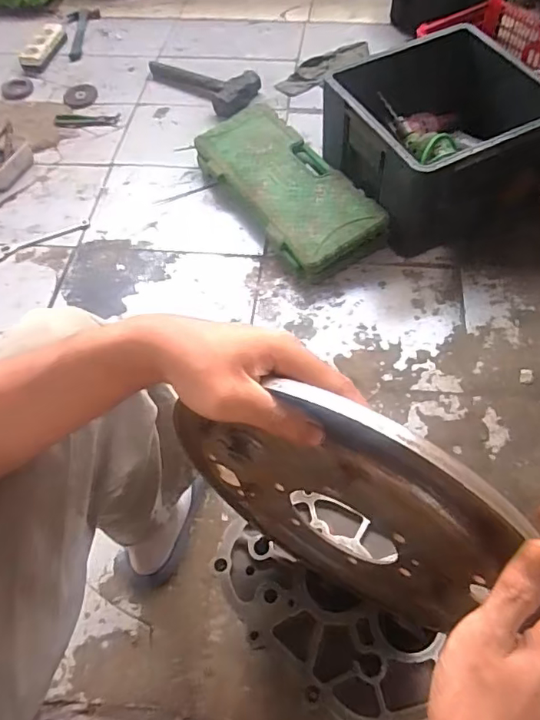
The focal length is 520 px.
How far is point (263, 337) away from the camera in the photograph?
11.94 inches

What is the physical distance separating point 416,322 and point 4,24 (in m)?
1.54

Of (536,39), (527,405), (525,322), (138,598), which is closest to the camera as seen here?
(138,598)

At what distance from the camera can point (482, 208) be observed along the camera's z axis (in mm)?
1055

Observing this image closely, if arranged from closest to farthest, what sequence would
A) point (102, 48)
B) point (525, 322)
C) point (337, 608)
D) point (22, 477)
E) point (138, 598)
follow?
1. point (22, 477)
2. point (337, 608)
3. point (138, 598)
4. point (525, 322)
5. point (102, 48)

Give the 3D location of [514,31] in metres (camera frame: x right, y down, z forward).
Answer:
(0.630, -0.844, 1.339)

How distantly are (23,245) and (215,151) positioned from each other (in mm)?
468

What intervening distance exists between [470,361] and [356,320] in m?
0.23

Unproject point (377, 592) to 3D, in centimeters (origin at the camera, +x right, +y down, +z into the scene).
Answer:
(9.5, 20.4, 45.0)

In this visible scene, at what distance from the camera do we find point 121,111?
141.3cm

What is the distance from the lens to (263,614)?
0.50 meters

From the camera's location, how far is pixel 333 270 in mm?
1050

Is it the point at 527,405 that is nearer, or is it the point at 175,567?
the point at 175,567

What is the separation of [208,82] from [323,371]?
136.1 centimetres

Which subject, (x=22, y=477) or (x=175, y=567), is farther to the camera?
(x=175, y=567)

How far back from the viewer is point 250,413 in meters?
0.29

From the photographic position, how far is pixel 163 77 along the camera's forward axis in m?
1.47

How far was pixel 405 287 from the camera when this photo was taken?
1044mm

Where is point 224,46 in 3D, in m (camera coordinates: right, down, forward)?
(-0.128, -0.912, 1.566)

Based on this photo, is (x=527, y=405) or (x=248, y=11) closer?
(x=527, y=405)

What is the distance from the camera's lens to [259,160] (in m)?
1.15

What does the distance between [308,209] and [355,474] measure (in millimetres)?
856

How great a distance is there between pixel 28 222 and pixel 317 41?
40.14 inches
